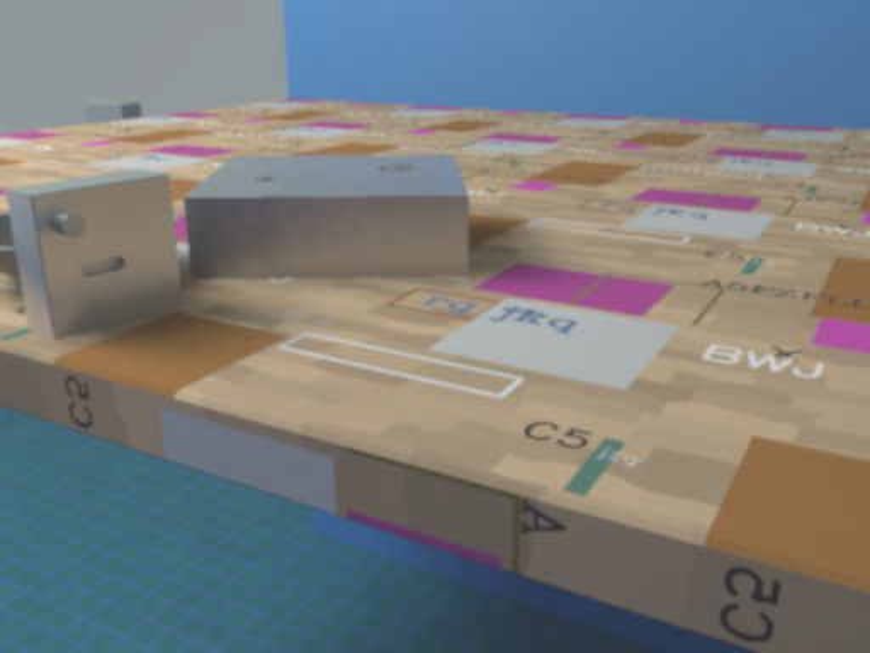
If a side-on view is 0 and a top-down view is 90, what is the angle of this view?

20°

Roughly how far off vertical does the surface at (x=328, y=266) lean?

0°

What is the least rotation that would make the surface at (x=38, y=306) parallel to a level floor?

90°

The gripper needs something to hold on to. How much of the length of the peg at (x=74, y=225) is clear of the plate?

10 mm

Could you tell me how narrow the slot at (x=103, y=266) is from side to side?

6 mm

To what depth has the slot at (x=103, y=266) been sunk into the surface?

4 mm

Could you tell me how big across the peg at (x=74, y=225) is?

10 mm

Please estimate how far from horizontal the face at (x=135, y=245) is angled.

90°

